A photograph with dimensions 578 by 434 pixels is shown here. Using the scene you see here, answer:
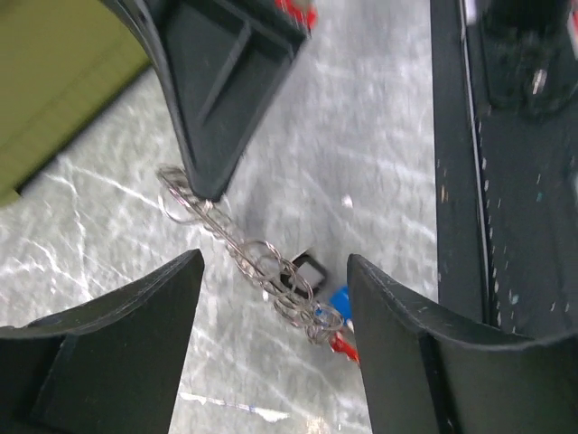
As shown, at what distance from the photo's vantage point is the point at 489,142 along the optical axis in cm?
29.7

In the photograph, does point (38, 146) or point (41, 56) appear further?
point (38, 146)

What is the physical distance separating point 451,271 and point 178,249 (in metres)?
0.238

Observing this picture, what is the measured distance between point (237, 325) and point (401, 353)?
0.745 feet

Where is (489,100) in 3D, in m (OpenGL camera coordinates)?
(0.180, 0.106, -0.312)

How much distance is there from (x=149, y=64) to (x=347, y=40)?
261 mm

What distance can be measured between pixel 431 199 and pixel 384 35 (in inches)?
8.14

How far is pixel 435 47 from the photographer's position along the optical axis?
36.3 cm

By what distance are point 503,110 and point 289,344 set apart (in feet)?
0.881

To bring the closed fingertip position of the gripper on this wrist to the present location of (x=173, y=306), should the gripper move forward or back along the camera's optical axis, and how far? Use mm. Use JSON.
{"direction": "back", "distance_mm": 35}

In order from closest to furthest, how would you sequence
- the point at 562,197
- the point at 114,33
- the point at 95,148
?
the point at 562,197
the point at 114,33
the point at 95,148

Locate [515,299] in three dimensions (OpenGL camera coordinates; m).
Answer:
(0.158, -0.056, -0.243)

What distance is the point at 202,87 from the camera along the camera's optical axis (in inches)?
6.24

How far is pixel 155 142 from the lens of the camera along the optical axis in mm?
406

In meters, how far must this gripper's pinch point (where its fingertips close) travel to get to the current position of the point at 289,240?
0.160

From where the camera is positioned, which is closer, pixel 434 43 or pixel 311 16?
pixel 311 16

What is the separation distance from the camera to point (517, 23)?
0.316 meters

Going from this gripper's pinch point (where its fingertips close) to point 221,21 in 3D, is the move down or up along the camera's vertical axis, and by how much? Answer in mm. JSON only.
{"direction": "up", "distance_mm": 106}

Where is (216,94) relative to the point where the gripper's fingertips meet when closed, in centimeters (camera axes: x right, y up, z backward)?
(-2.6, 7.4, -0.9)

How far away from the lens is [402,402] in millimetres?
78

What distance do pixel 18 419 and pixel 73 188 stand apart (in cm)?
41.7

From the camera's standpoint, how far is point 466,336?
6.9cm

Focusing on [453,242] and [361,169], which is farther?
[361,169]

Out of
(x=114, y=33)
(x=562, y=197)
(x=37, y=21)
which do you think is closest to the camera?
(x=562, y=197)

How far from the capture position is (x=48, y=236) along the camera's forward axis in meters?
0.388

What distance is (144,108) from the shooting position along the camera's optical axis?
17.23 inches

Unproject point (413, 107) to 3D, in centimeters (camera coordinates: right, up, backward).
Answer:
(11.9, 10.6, -33.4)
